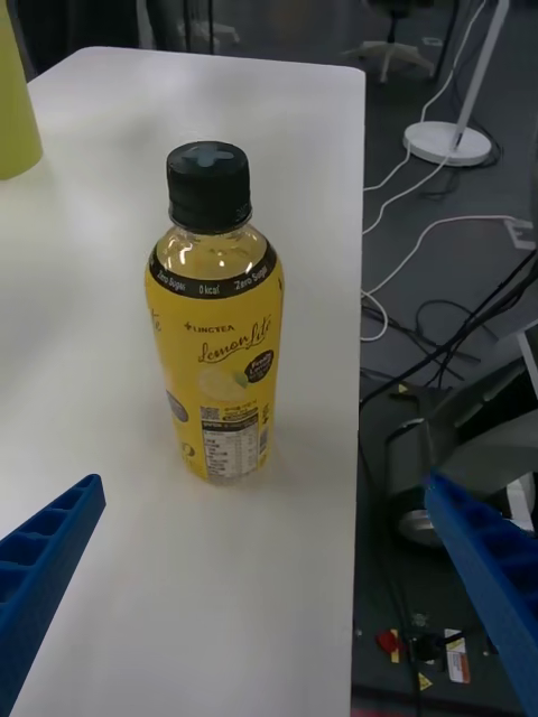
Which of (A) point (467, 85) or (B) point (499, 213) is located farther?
(A) point (467, 85)

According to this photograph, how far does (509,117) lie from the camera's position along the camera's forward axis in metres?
2.640

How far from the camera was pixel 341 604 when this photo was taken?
0.251m

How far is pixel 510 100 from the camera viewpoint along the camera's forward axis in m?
2.817

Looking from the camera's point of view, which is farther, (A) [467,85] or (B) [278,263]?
(A) [467,85]

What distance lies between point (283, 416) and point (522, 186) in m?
2.305

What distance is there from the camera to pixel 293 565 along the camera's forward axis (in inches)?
10.38

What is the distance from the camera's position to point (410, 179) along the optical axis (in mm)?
2114

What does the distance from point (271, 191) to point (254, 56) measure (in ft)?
11.631

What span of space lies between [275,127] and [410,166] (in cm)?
179.4

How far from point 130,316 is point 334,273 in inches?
8.06

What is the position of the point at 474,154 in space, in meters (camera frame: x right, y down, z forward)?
(1.041, -1.037, 2.191)

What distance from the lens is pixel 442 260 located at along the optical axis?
1697 millimetres

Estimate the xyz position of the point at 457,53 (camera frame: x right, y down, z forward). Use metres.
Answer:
(1.364, -2.201, 3.120)

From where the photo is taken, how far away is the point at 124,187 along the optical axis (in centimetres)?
55.0

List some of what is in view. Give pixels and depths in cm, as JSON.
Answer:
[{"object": "black cap", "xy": [207, 185], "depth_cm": 15.1}]

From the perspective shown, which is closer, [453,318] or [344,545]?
[344,545]

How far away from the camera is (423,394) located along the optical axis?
1.021 meters
